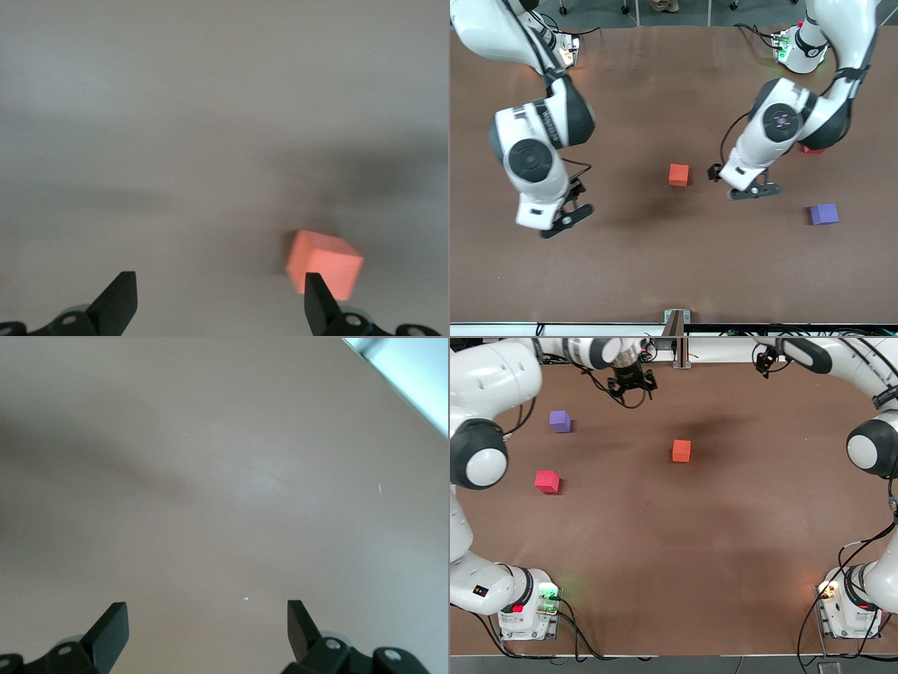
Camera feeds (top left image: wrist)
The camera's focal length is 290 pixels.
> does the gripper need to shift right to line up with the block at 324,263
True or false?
true
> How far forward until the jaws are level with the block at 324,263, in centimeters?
15.9 centimeters
